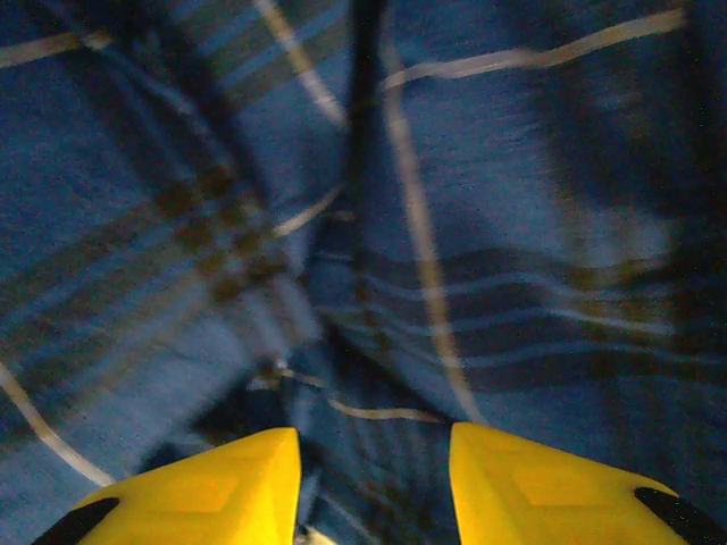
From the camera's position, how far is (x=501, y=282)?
0.391 feet

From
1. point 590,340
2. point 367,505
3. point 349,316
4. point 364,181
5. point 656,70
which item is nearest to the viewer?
point 656,70

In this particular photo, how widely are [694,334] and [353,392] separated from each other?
11.2 centimetres

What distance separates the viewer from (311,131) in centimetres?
13.4

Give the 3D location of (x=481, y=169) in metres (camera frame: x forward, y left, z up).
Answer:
(0.110, -0.028, 0.026)

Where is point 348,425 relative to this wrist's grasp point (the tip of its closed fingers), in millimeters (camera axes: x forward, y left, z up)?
(84, 9, -24)

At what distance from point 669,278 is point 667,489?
5.0cm

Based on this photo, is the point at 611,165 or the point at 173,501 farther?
the point at 611,165

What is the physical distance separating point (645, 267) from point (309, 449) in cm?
15.8

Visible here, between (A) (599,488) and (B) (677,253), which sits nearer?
(A) (599,488)

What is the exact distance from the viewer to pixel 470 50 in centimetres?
9.8

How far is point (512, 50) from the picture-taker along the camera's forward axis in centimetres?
9.4

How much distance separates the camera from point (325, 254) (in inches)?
6.30

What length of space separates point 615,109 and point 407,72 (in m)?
0.048

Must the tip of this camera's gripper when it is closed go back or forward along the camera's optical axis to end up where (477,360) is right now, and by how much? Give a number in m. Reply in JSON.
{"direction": "forward", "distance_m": 0.037}

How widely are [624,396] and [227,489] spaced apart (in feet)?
0.313

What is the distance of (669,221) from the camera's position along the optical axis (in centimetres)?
9.2

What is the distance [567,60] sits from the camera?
9.0 centimetres

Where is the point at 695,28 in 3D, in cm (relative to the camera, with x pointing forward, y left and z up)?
(7.8, -5.9, 4.4)

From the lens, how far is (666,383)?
0.337 ft

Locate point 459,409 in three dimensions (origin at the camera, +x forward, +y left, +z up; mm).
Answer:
(140, -29, -43)

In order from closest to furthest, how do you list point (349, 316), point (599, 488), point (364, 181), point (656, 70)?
point (599, 488) → point (656, 70) → point (364, 181) → point (349, 316)

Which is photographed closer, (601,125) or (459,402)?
(601,125)

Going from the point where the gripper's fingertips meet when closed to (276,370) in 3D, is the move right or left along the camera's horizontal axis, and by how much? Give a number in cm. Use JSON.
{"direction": "left", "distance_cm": 4.2}

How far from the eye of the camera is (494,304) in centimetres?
12.2

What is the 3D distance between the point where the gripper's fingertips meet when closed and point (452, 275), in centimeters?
5.3

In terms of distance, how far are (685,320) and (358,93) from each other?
0.100 m
